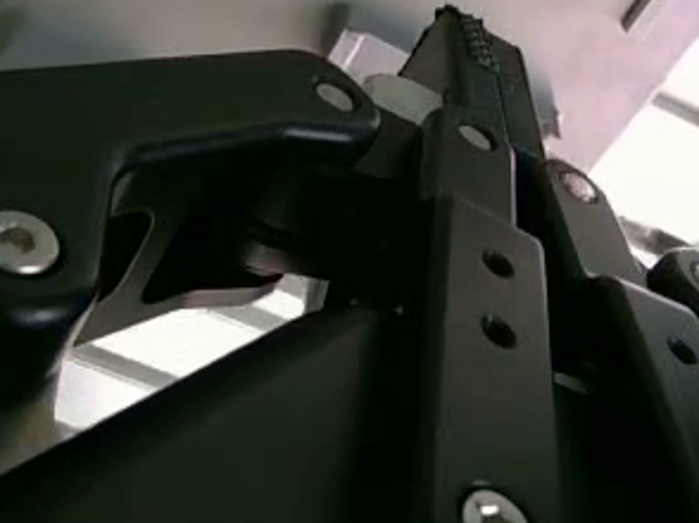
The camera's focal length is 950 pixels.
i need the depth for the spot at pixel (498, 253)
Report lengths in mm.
~99 millimeters.
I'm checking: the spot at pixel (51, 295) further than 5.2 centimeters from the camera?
Yes.
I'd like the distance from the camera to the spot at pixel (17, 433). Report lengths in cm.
~7.8 centimeters.
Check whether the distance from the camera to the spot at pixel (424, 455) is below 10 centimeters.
Yes.
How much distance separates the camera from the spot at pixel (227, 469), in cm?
~7.2 centimeters.
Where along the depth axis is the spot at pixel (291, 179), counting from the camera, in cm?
~11.3 centimeters.
